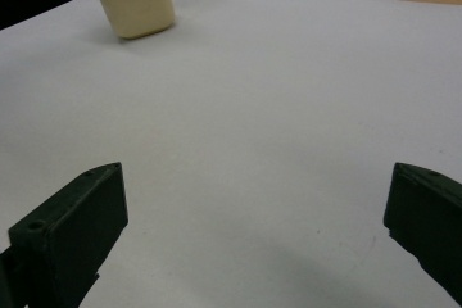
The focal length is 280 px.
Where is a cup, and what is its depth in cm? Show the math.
Pixel: (136, 17)
Edge pixels: (108, 19), (175, 19)
Span in pixels = 175 - 108 = 67 px
Real span ≈ 8.0 cm
Distance from the camera = focal length * real span / span in pixels = 280 * 8.0 / 67 = 33.4 cm
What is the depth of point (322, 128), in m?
0.200
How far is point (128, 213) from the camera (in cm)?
17.1
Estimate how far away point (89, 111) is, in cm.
25.8
